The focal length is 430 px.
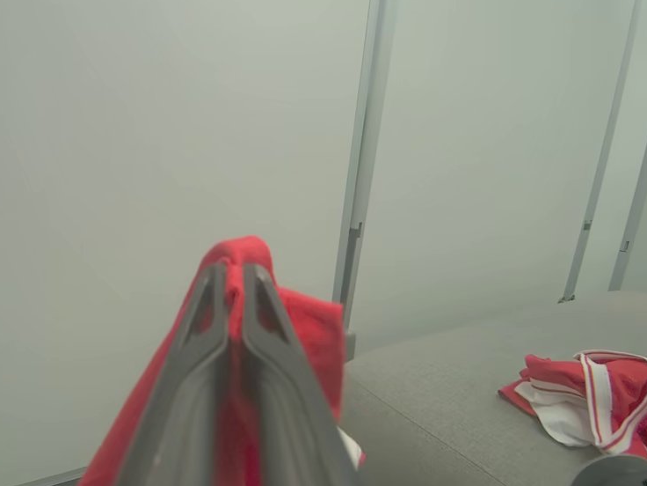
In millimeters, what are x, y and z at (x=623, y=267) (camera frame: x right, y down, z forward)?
(967, 80, 1564)

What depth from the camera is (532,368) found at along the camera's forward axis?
1.850 ft

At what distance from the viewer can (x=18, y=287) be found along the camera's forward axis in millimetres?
564

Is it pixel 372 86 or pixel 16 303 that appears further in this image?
pixel 372 86

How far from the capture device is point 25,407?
0.61m

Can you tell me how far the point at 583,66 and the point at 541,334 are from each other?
94.7 cm

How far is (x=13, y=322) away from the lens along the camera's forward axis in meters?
0.57

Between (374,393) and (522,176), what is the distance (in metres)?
0.94

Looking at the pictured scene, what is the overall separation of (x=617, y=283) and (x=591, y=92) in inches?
24.72

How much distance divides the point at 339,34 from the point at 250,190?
33.6 centimetres

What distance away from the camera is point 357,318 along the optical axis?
42.40 inches

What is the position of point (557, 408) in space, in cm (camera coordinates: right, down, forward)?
(27.2, 19.5, 55.0)

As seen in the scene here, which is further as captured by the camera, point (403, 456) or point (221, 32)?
point (221, 32)

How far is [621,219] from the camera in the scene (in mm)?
1817

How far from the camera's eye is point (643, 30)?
154.0cm

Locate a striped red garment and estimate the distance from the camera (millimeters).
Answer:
(620, 398), 505 millimeters

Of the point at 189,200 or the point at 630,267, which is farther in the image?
the point at 630,267

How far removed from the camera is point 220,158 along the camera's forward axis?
73.1 centimetres
